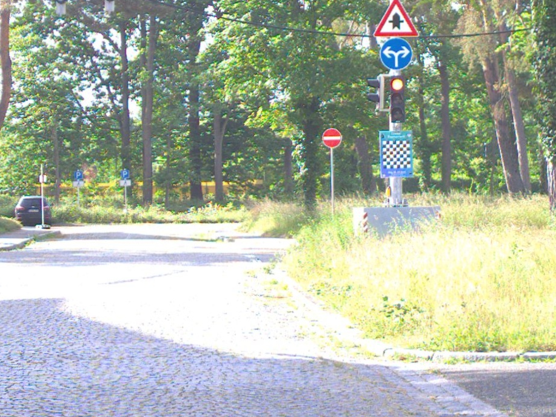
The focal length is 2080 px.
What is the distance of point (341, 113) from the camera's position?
68847mm

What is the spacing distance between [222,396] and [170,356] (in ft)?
11.2

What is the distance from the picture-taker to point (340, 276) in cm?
2936

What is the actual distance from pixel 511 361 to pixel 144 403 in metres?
5.38

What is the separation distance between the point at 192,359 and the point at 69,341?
249 cm

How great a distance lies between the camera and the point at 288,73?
65490mm

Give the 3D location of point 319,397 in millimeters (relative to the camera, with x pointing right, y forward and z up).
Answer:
(306, 15267, -1378)

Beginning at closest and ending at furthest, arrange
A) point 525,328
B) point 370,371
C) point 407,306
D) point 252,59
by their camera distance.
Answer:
point 370,371, point 525,328, point 407,306, point 252,59

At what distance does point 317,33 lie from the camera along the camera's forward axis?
218ft

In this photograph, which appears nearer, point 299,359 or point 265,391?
point 265,391

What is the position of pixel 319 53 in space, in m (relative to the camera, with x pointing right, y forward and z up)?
(1.31, 65.47, 4.85)

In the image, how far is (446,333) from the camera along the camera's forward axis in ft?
66.7

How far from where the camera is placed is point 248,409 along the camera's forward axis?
14193 mm

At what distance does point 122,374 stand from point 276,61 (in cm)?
5261

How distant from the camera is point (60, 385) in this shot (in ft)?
51.2

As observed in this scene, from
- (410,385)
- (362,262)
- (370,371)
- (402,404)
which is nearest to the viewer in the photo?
(402,404)

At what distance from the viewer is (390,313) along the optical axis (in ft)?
68.2

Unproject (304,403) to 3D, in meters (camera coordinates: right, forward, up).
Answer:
(0.18, 14.61, -1.36)

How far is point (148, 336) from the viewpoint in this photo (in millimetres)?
20978

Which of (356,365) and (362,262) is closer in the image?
(356,365)

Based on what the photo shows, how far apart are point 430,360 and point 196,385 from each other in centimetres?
417

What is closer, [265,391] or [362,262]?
[265,391]

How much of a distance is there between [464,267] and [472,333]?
3.90 metres
